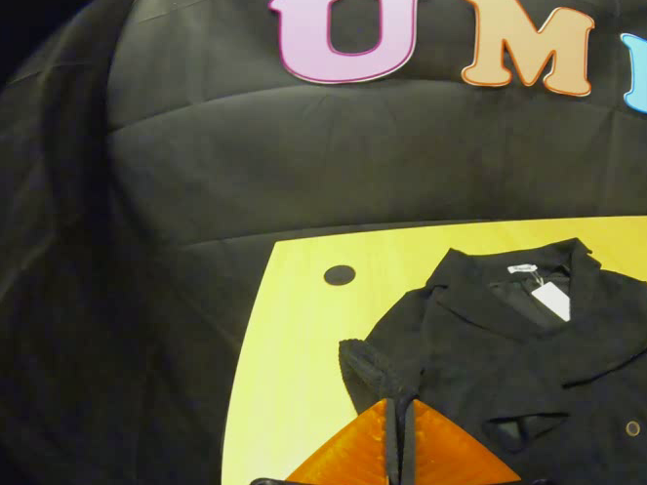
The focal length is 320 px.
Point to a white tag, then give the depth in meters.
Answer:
(551,298), 0.344 meters

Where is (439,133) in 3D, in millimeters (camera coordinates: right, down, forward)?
(230, -271, 589)

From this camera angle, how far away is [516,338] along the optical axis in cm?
29.4

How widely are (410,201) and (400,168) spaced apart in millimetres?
95

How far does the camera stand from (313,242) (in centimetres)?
62.0

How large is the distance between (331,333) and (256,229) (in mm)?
427

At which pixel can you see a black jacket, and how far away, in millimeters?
(560,377), 226 millimeters

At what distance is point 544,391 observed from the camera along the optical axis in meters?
0.217

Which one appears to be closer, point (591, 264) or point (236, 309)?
point (591, 264)

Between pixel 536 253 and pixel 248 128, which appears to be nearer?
pixel 536 253

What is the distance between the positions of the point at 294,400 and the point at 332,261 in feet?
0.977

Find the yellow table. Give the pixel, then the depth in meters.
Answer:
[305,346], 0.388 meters

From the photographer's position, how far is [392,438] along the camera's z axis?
0.090 meters

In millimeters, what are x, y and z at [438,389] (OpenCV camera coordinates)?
(114, 177, 275)

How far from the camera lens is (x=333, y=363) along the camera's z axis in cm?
35.3

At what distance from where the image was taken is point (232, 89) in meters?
0.582

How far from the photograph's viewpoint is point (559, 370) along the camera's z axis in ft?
0.767

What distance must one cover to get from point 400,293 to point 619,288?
1.181 ft

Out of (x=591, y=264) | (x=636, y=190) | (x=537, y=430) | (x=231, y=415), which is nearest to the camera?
(x=537, y=430)

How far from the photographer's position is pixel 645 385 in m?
0.166
